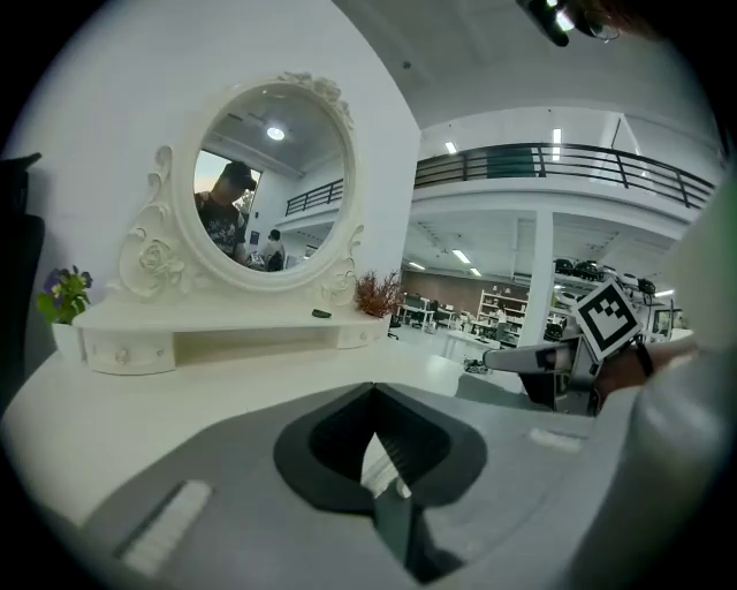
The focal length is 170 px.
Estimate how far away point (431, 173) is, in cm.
274.8
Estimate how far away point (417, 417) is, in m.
0.068
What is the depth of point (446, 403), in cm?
7.4
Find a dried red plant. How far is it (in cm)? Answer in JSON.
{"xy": [377, 297], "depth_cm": 62.6}
